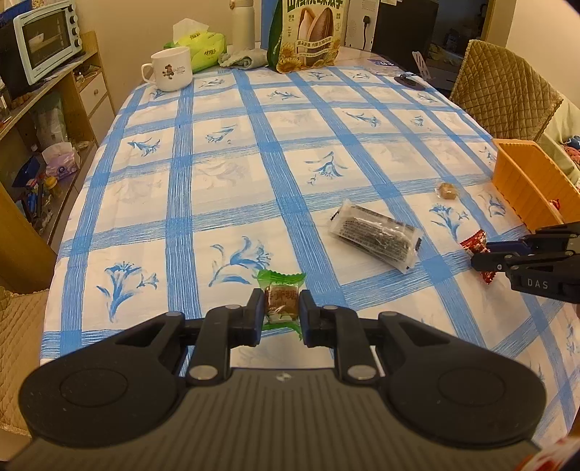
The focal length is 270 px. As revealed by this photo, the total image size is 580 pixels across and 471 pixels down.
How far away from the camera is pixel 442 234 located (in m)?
0.27

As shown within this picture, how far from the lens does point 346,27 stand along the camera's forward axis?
1042 millimetres

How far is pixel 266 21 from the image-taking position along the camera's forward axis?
51.3 cm

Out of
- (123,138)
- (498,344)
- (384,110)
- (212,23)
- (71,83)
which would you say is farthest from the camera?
(212,23)

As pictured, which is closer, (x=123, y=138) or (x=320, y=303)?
(x=320, y=303)

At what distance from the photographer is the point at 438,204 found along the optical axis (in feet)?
0.97

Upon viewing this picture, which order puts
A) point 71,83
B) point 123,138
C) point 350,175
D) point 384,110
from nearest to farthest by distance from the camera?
point 350,175 < point 123,138 < point 384,110 < point 71,83

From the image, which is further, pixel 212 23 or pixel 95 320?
pixel 212 23

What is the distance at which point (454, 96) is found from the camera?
843 millimetres

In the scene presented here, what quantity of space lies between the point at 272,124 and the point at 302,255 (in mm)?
237

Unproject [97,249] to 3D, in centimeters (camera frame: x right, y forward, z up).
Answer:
(-19.6, 23.7, -2.2)

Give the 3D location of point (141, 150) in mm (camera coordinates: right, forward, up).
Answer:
(-208, 347, 115)

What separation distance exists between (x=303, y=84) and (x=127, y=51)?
1.05 metres

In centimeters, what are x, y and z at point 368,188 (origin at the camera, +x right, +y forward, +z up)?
(10.0, 30.5, 4.8)

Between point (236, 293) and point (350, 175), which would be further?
point (350, 175)

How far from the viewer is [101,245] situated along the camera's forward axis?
0.24 m

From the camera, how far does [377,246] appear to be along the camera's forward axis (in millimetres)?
234

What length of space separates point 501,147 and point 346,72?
41.9cm

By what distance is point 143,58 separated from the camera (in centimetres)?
98.6

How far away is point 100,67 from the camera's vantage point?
916 mm

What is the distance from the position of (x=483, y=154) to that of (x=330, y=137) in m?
0.31

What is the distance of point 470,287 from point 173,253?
29.8 centimetres

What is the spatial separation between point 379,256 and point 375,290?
1.44 inches
